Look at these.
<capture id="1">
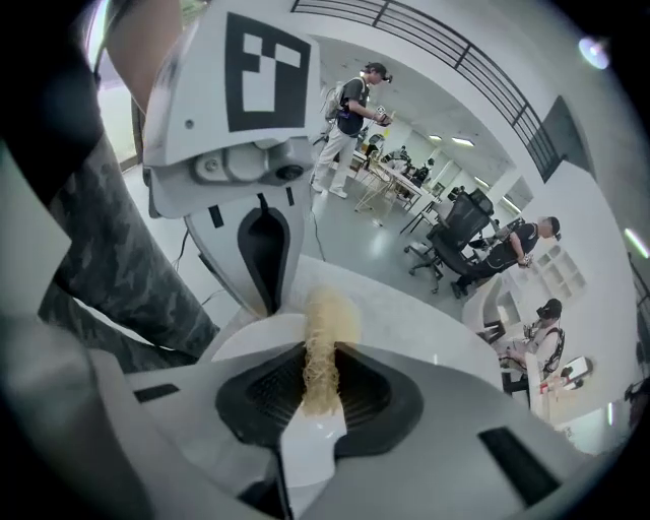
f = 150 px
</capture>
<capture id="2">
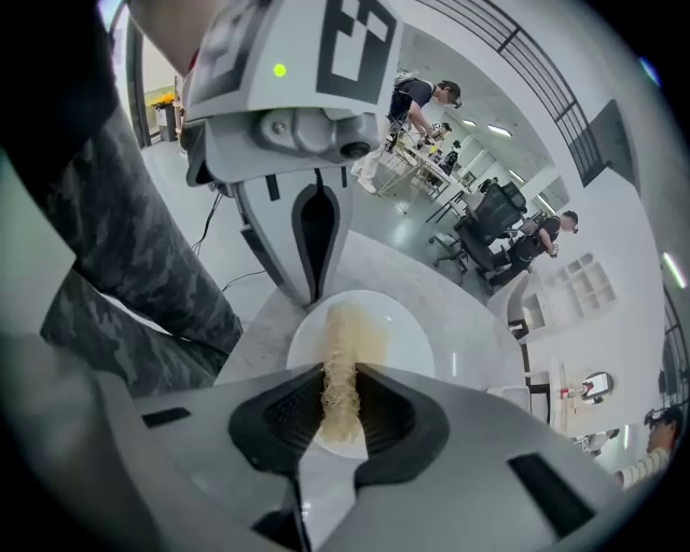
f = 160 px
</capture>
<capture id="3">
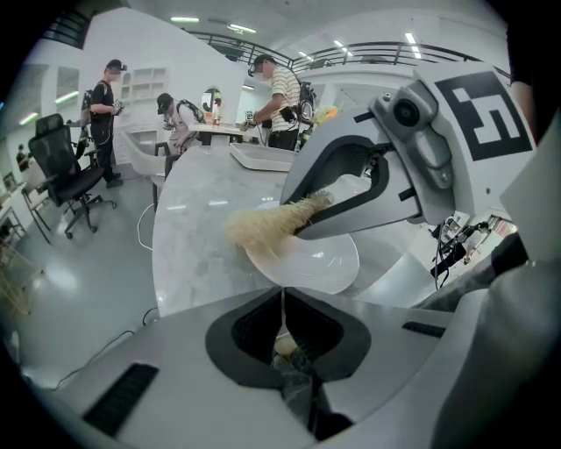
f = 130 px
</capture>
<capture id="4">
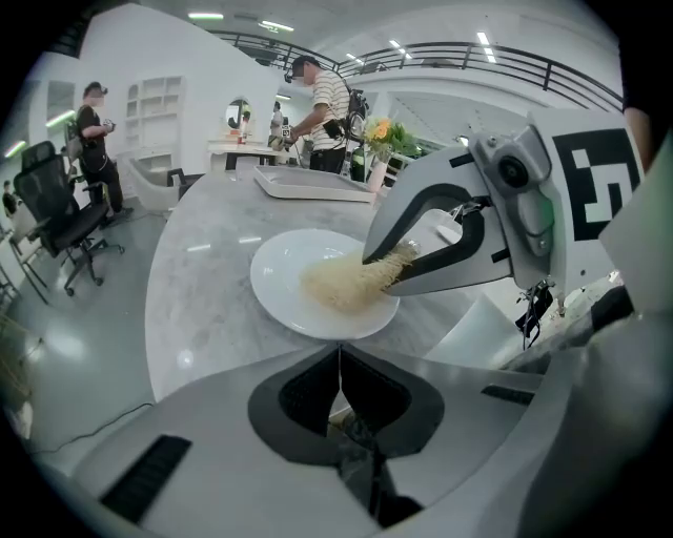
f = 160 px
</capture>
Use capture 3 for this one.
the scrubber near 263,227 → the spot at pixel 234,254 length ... 5.5 cm
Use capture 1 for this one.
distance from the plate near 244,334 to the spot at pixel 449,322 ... 34.1 cm
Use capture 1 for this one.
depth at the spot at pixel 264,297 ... 11.7 cm
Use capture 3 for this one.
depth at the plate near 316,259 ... 15.2 cm
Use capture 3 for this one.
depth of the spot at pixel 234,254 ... 12.9 cm
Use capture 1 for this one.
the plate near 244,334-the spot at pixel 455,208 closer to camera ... The plate near 244,334
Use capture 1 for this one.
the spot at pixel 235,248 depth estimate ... 8.9 cm
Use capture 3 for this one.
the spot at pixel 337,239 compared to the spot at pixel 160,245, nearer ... The spot at pixel 160,245
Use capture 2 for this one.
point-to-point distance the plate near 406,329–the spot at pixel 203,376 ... 44.5 cm
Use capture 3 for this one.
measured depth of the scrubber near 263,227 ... 9.8 cm
